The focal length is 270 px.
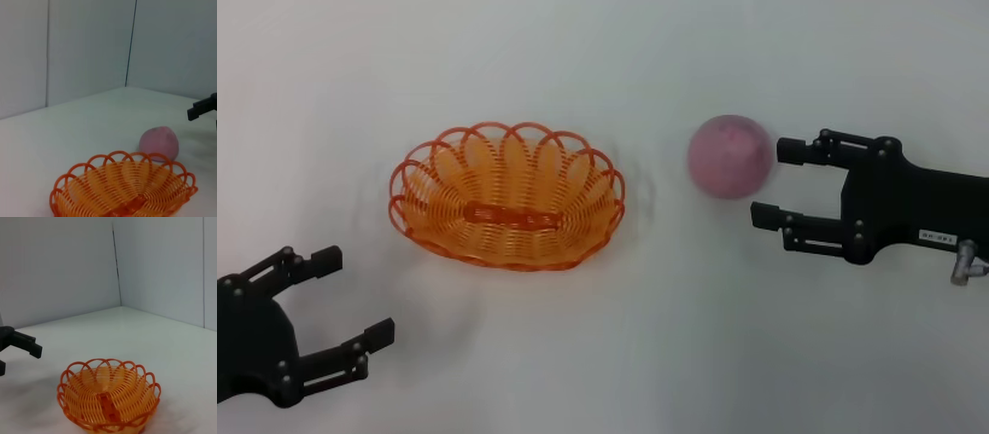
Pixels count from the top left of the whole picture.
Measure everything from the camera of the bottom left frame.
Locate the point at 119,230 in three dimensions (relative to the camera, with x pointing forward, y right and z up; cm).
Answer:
(91.0, 3.6, 31.5)

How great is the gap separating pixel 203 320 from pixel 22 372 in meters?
0.426

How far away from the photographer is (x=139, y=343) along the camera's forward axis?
2.002 ft

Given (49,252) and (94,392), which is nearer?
(94,392)

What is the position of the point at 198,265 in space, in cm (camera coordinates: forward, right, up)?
(63.3, 21.1, 14.0)

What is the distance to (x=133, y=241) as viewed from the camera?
85.2 centimetres

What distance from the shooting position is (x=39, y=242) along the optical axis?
2.763 feet

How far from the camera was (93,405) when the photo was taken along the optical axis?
37.2 centimetres

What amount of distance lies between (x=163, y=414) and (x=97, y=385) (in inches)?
4.41

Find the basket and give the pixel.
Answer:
[108,398]

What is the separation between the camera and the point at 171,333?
2.145 feet

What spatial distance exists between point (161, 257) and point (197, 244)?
0.444 feet

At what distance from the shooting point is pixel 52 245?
2.827ft

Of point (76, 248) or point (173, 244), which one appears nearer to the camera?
point (173, 244)

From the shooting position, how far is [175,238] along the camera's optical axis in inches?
26.81

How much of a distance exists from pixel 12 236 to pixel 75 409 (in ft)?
2.045

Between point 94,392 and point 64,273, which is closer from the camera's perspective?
point 94,392

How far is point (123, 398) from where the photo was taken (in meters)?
0.381
